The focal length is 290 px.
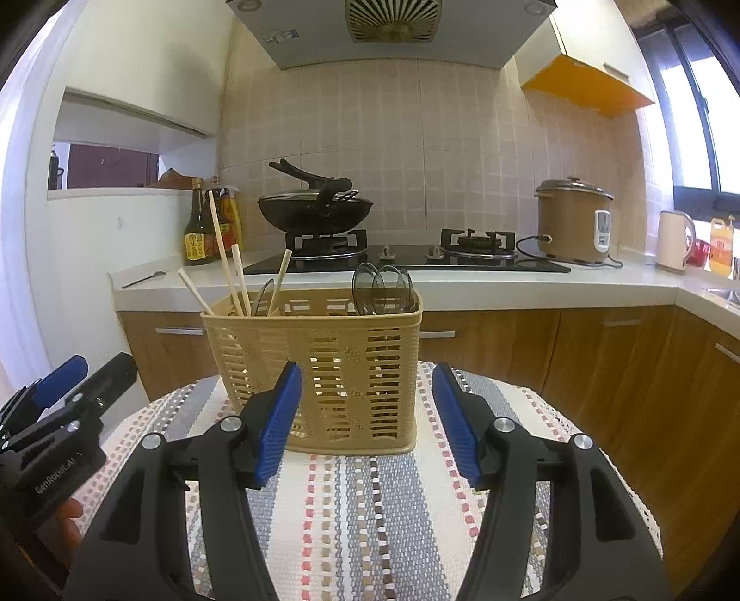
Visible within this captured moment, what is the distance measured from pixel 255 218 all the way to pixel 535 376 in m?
1.05

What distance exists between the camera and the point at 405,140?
909 millimetres

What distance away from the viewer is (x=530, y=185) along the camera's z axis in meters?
0.92

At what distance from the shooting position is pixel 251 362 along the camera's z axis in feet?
0.73

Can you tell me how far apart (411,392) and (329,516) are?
0.13m

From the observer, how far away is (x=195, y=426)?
27.1 centimetres

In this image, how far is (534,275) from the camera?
0.48 m

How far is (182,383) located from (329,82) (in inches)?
43.80

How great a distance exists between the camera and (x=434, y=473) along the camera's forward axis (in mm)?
217

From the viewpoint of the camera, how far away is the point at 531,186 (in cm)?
92.3

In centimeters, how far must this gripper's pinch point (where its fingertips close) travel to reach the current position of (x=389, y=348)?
8.1

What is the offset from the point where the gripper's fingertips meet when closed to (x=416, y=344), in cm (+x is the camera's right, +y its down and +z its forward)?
(3.5, -0.4, 8.1)

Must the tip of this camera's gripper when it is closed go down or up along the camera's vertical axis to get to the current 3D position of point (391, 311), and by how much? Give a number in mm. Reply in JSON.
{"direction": "up", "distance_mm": 27}

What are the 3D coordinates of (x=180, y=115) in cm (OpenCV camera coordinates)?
(-62.9, -61.9, 64.0)

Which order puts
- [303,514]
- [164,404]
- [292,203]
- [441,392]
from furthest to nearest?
1. [292,203]
2. [164,404]
3. [303,514]
4. [441,392]

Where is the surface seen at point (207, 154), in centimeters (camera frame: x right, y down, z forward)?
(-64.9, -59.0, 90.6)

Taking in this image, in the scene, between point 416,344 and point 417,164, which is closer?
point 416,344

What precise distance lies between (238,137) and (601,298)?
1.28 metres

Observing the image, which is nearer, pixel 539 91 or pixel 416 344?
pixel 416 344

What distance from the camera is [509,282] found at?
439mm

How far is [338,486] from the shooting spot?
0.21m

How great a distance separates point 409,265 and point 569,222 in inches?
21.52

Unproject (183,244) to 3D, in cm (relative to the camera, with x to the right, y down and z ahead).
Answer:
(-61.6, -18.8, 79.3)

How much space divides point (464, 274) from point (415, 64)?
0.92 m

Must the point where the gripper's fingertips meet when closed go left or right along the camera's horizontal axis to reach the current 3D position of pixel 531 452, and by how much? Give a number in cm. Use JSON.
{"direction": "right", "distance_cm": 4.3}

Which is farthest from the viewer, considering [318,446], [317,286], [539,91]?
[539,91]
